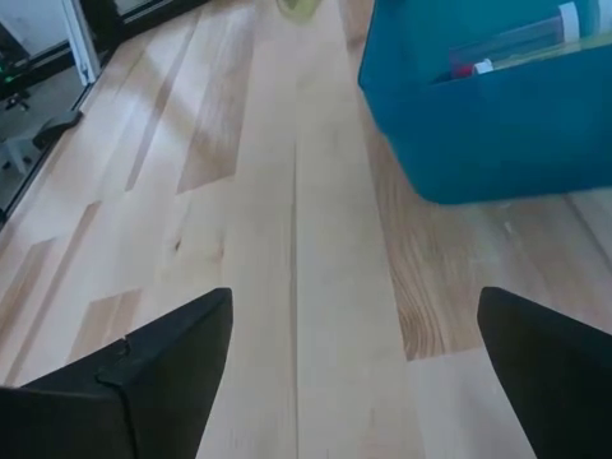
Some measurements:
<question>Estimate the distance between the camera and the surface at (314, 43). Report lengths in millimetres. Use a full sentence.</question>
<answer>The picture puts the surface at (314, 43) at a depth of 352 mm.</answer>
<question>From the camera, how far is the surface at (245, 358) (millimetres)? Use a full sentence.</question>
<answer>Relative to the camera, the surface at (245, 358) sits at a depth of 181 mm.</answer>
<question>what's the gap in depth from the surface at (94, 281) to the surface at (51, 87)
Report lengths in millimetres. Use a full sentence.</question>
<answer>Compared with the surface at (94, 281), the surface at (51, 87) is farther from the lens by 340 mm.</answer>
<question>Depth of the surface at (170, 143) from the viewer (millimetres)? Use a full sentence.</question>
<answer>The depth of the surface at (170, 143) is 341 mm.</answer>
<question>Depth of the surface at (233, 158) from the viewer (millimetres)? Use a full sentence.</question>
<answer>The depth of the surface at (233, 158) is 287 mm.</answer>
